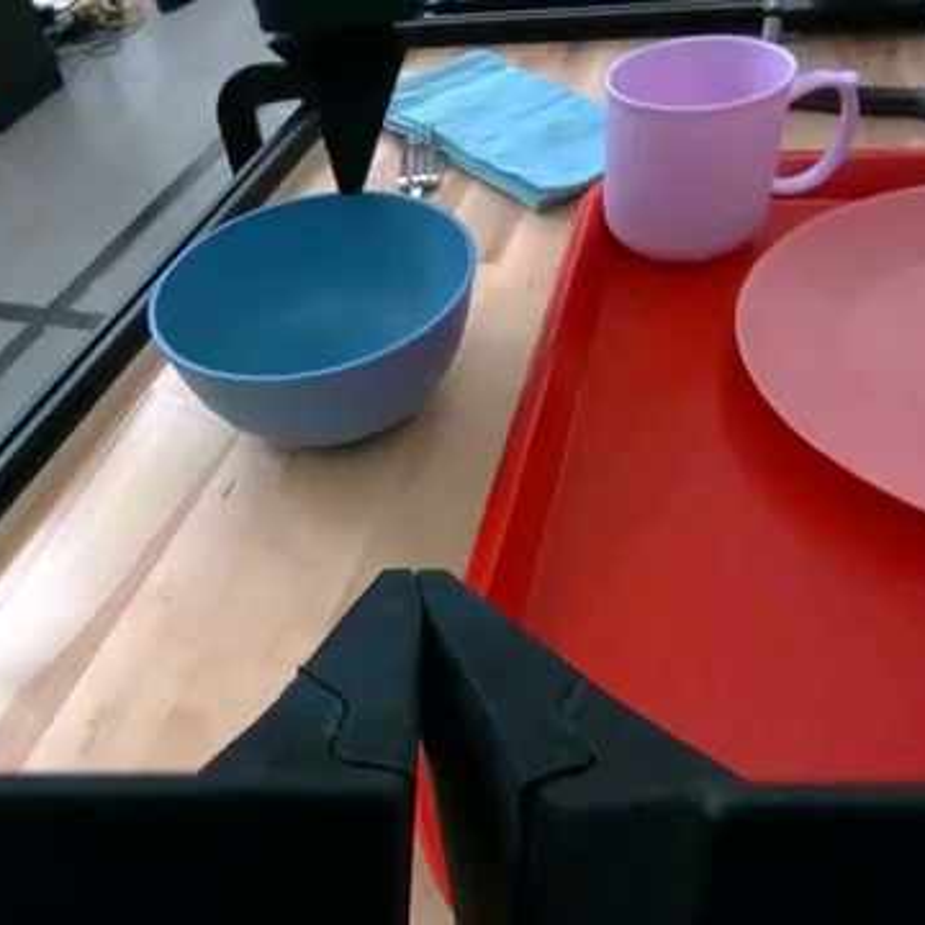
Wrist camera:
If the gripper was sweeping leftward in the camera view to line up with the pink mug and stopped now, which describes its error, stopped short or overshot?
Overshot.
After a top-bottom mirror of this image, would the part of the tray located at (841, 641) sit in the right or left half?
Right.
